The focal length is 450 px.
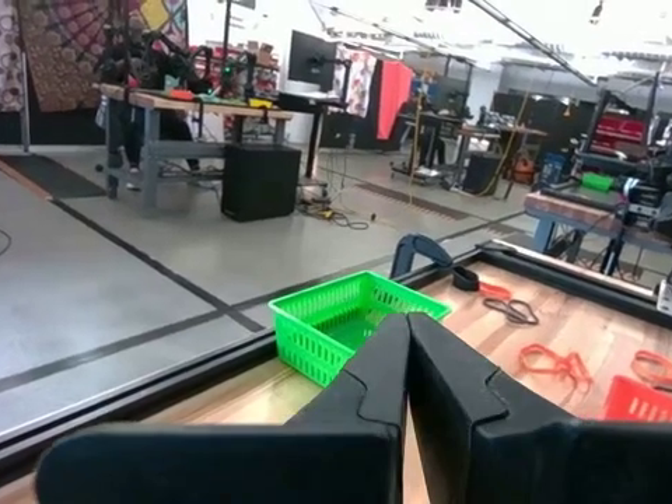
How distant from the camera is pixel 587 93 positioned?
4595 mm

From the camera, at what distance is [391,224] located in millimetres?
4138

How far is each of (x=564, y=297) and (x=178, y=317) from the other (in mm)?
1875

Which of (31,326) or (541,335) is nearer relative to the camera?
(541,335)

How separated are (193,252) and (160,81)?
142.8 cm

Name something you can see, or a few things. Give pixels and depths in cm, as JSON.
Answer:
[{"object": "green basket", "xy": [346, 324], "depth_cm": 49.0}]

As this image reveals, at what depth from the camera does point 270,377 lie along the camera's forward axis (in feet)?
1.294

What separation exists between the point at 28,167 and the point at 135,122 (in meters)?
1.112

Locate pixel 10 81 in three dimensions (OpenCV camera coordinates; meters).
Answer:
(-2.830, -1.482, 4.144)

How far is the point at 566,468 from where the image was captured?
0.120 feet

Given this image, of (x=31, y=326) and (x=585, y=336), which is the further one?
(x=31, y=326)

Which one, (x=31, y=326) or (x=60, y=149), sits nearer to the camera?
(x=31, y=326)

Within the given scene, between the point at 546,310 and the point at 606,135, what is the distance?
102.92 inches

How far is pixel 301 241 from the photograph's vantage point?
134.93 inches

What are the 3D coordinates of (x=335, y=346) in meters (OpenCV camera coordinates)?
(0.000, 0.075, 0.358)

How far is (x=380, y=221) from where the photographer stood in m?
4.138

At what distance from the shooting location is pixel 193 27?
4.035 metres

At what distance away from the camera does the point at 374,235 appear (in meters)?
3.819
